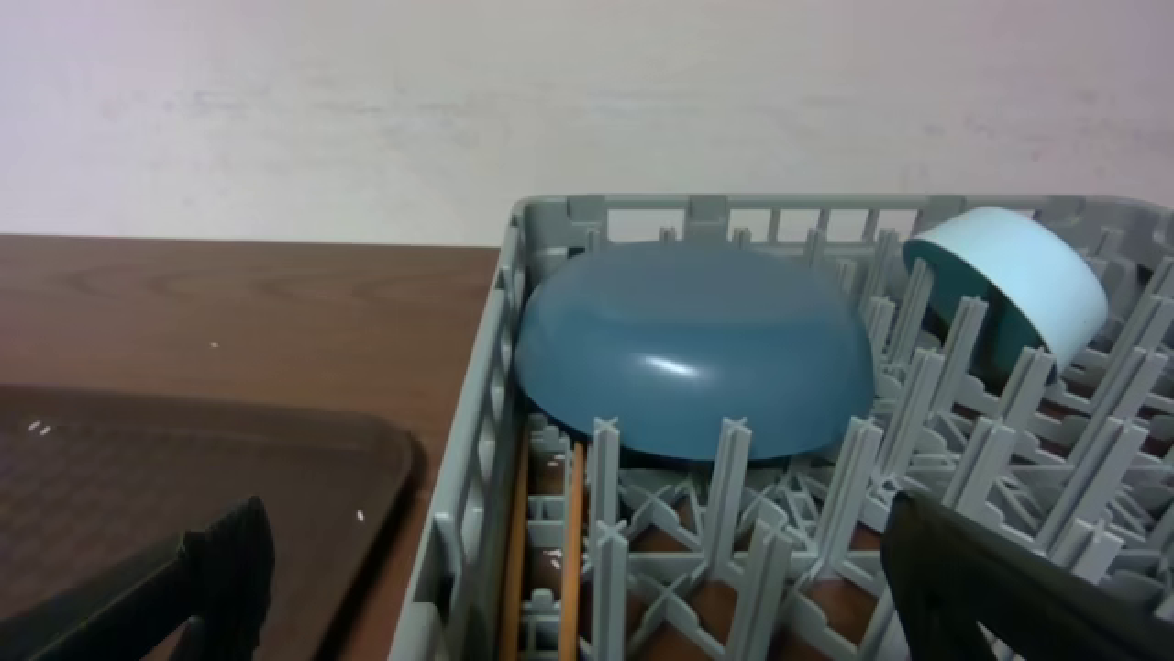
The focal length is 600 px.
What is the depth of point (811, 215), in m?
0.46
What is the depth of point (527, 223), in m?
0.44
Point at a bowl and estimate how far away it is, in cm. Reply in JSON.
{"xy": [694, 349], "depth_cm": 26.2}
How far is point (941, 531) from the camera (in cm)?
7.9
